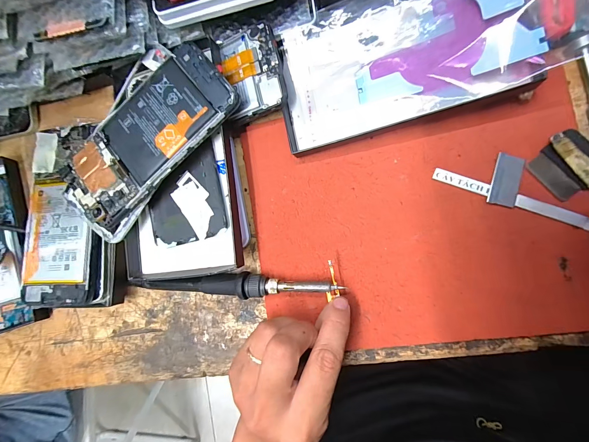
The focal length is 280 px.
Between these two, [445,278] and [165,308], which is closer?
[445,278]

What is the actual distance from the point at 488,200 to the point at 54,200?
1.195ft

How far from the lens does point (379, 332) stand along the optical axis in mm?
224

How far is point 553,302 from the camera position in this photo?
204 mm

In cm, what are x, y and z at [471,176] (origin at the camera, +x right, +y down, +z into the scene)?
(13.4, -3.4, 21.6)

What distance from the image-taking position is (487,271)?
0.212 metres

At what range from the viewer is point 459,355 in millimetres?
216

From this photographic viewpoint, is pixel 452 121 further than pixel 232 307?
No

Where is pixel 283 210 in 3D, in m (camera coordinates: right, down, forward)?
(-0.009, -0.009, 0.245)

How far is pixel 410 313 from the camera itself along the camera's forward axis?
0.221 metres

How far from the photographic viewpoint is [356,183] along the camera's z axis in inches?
9.20

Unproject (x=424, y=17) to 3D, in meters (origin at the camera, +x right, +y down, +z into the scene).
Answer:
(0.092, -0.144, 0.202)

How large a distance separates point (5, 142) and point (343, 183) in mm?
359

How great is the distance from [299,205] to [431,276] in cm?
11.8

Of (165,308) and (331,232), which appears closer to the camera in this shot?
(331,232)

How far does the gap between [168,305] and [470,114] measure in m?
0.304

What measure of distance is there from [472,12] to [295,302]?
244mm

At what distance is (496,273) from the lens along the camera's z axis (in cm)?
21.1

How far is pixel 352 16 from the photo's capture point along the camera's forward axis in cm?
21.3

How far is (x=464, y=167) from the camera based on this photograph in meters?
0.218

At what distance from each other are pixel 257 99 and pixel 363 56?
88 millimetres
